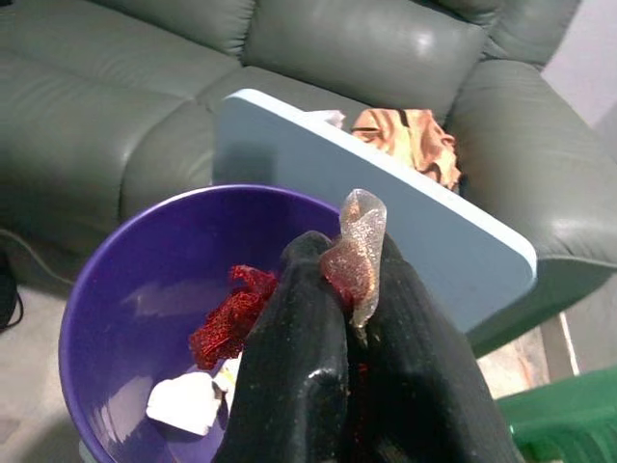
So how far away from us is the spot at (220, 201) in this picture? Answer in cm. 39.8 cm
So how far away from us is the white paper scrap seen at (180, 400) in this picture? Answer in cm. 49.2 cm
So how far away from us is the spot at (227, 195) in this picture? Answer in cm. 39.7 cm
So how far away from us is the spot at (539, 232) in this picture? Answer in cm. 56.3 cm
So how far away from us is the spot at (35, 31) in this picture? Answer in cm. 84.2 cm
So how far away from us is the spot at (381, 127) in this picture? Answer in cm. 80.4 cm
